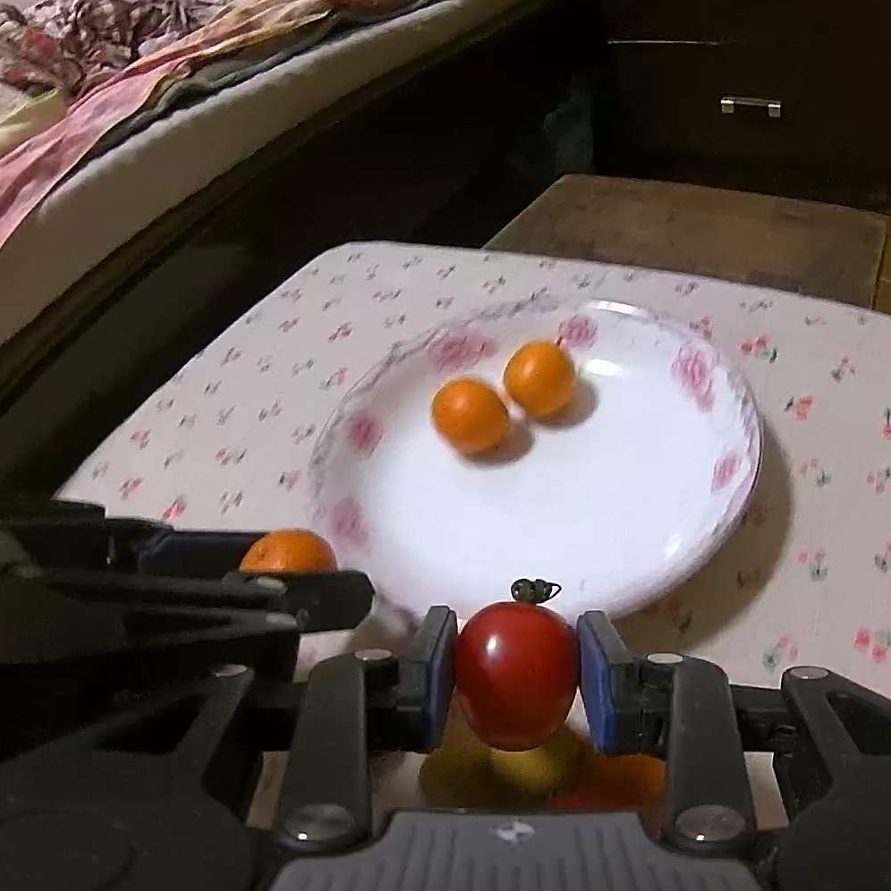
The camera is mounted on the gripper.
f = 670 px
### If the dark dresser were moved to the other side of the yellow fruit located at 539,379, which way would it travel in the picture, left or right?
left

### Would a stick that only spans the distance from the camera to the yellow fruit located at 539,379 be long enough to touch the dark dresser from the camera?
no

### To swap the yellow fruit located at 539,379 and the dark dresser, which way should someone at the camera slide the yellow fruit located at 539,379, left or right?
right

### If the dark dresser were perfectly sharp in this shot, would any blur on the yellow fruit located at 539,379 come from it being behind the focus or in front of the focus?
in front of the focus

